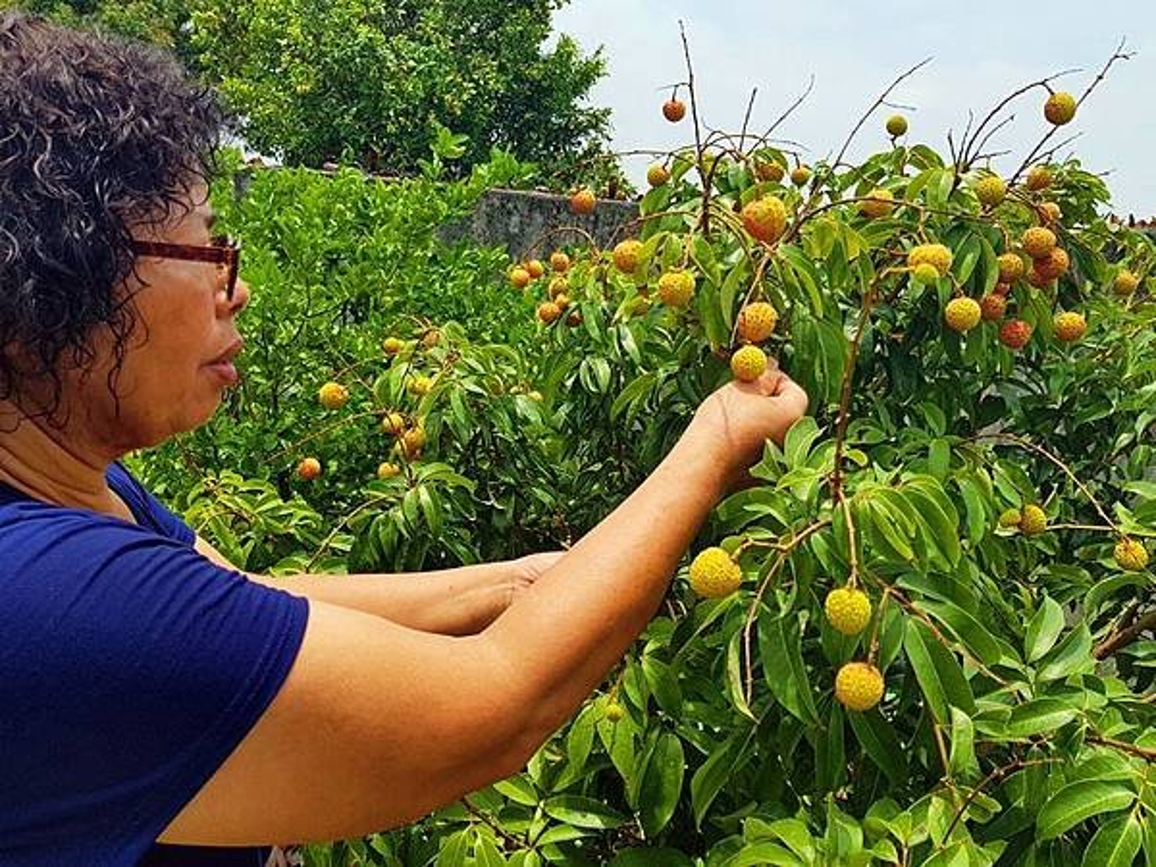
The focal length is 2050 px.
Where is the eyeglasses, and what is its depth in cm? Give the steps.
Position in the image: (199, 255)
Endpoints: (133, 243), (239, 262)
Span in the image = sqrt((239 - 133)^2 + (262 - 243)^2) = 108 px
True span: about 8.0 cm
Depth = focal length * true span / span in the image = 2050 * 8.0 / 108 = 151.9 cm
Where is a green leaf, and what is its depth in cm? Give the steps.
Position in the image: (787, 665)
Endpoints: (769, 611), (806, 723)
Span in the image = sqrt((806 - 769)^2 + (723 - 611)^2) = 118 px
True span: about 9.5 cm
Depth = focal length * true span / span in the image = 2050 * 9.5 / 118 = 165.0 cm
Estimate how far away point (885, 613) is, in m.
1.622
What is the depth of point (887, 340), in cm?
210.5
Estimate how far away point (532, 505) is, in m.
2.458
